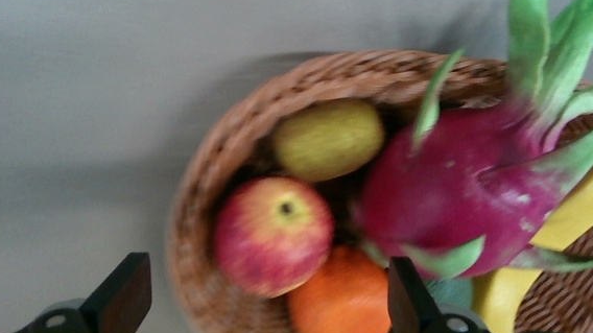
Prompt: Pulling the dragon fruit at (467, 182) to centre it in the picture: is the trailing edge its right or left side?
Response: right

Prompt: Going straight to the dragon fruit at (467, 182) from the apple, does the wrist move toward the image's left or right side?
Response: right

